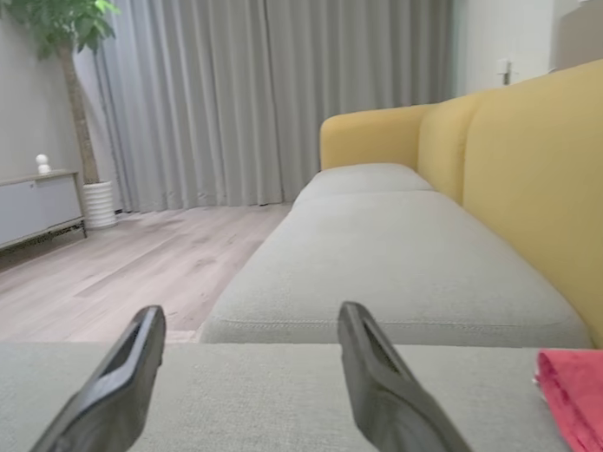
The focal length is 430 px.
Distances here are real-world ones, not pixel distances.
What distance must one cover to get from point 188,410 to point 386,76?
11.691ft

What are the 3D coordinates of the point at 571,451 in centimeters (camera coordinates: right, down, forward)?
(17.8, 14.9, 28.4)

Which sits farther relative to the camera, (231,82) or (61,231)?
(231,82)

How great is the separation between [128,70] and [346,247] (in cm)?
368.2

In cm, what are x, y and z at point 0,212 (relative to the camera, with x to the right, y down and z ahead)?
(-170.6, -9.3, 225.0)

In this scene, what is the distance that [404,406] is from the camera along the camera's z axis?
0.08m

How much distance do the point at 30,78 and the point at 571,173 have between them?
346.7 cm

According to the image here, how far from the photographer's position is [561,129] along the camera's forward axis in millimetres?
791

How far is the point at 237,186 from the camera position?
3899 millimetres

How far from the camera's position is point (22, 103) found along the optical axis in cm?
292.8

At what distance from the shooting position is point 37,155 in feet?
9.89

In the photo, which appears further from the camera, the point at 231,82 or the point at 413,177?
the point at 231,82

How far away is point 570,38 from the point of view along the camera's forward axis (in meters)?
1.55

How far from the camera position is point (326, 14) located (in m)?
3.54

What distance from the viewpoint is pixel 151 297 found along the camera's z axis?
170.2 centimetres

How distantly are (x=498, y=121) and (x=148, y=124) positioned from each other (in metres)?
3.37

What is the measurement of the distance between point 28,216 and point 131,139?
5.420ft

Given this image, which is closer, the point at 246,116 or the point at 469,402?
the point at 469,402

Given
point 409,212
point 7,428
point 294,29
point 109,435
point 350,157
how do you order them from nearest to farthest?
point 109,435 < point 7,428 < point 409,212 < point 350,157 < point 294,29

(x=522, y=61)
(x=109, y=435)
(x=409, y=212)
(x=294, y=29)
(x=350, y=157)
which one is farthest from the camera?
(x=294, y=29)

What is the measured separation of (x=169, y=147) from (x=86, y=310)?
8.409 ft

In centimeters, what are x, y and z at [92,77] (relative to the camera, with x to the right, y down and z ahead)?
(-185.7, -132.2, 376.9)

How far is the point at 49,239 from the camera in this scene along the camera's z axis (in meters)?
3.05
